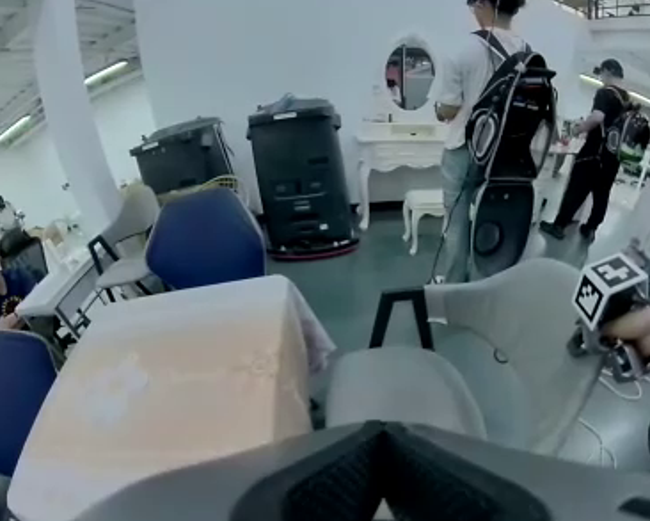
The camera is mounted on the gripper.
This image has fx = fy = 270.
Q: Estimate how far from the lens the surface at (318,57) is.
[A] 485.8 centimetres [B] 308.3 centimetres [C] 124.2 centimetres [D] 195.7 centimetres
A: [D]
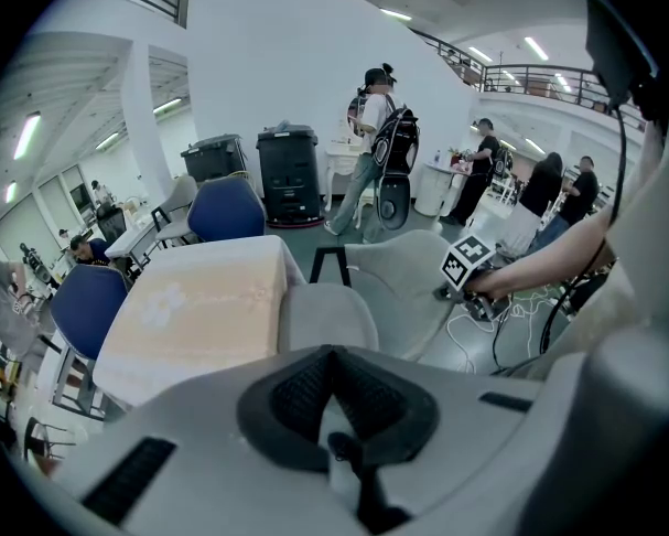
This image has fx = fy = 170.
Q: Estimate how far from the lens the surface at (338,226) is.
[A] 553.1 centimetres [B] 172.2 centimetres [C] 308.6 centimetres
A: [B]
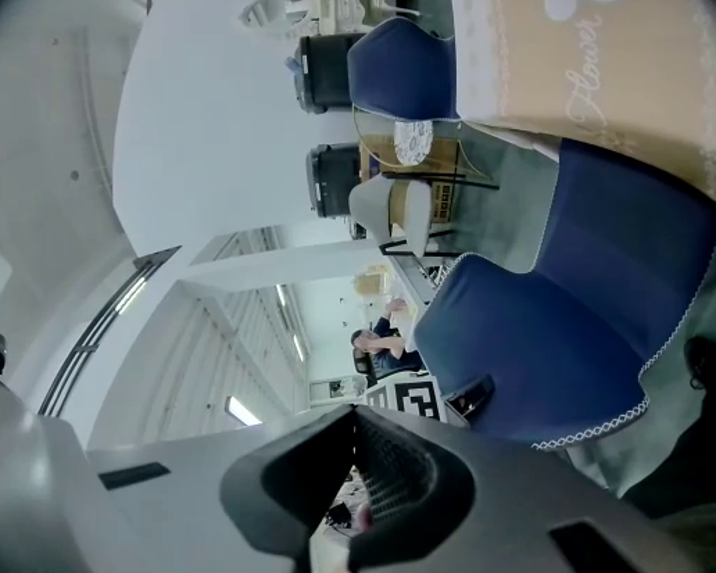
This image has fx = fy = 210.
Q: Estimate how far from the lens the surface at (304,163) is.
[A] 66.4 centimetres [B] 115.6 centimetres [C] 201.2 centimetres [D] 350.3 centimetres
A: [C]
